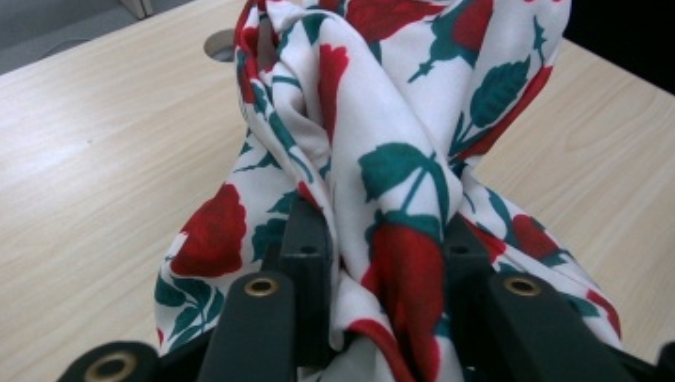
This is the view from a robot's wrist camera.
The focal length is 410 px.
Which one's nearer, the surface at (501,185) or the surface at (125,238)? -> surface at (125,238)
is the surface at (521,328) more distant from the lens than the surface at (341,294)
Return a boolean. -> false
Which of the surface at (608,155) or the surface at (591,234) is the shorter distance from the camera? -> surface at (591,234)
How far does the surface at (53,172) lie from the point of view of this shot? Report lengths in mm. -> 271
